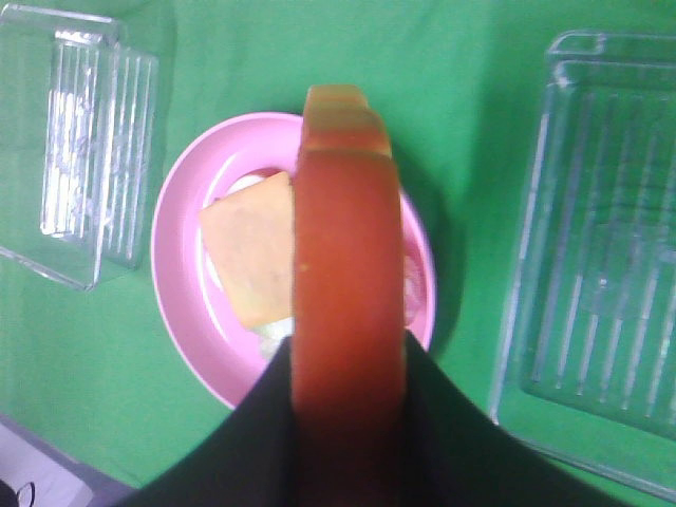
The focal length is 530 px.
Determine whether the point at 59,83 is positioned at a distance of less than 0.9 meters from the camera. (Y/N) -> Y.
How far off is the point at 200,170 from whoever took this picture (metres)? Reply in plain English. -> Looks like 0.368 meters.
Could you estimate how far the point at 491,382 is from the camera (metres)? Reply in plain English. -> 0.314 meters, roughly.
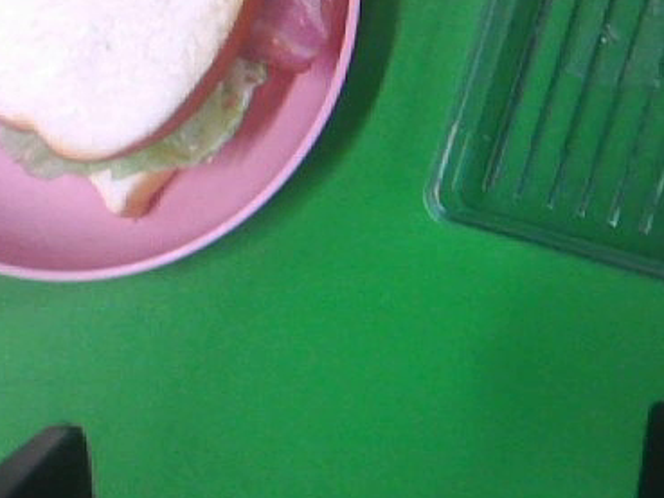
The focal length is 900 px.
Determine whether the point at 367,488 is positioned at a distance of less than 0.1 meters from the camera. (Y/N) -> N.
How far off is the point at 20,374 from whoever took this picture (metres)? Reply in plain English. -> Looks like 0.347 meters.
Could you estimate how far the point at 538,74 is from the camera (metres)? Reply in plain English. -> 0.312 meters, roughly.
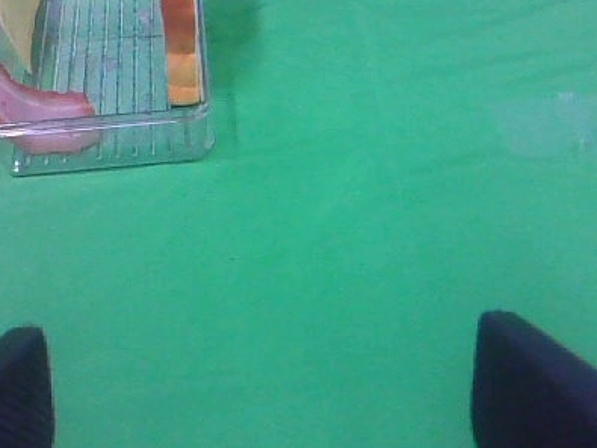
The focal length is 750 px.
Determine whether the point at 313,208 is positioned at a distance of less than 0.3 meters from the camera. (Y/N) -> N.
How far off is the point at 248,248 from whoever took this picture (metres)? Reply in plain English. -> Looks like 0.419 meters.
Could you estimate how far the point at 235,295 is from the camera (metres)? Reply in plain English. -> 0.402 meters, roughly.
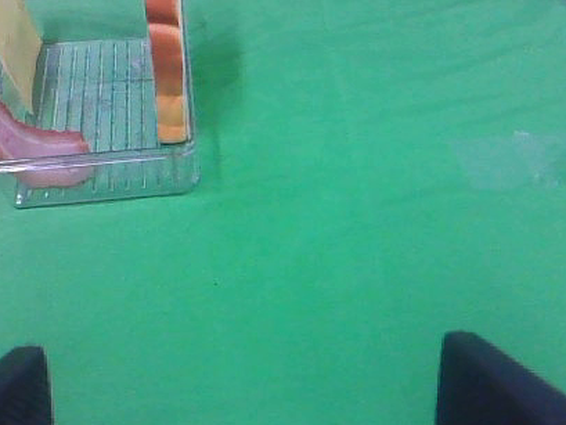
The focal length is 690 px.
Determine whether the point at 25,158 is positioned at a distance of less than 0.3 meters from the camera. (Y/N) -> N.
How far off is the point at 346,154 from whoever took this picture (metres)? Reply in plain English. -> Looks like 0.484 meters.
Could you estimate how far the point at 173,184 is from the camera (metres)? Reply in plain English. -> 0.458 meters, roughly.
